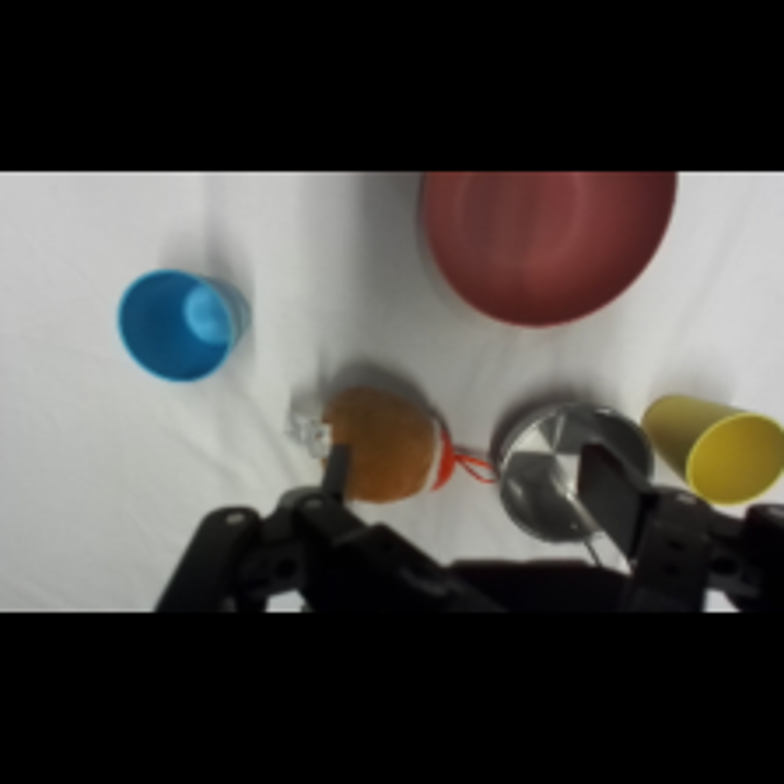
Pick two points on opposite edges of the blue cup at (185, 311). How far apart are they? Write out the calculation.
True span: about 8.7 cm
Edges: (185, 274), (185, 379)
Span in the image = 379 - 274 = 105 px
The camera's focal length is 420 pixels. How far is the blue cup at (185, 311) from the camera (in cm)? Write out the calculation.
Distance from the camera = focal length * true span / span in the image = 420 * 8.7 / 105 = 34.8 cm
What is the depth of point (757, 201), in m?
0.353
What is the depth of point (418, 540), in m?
0.452
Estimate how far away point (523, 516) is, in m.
0.381
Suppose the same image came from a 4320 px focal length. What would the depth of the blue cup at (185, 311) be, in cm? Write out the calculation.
Distance from the camera = focal length * true span / span in the image = 4320 * 8.7 / 105 = 357.9 cm
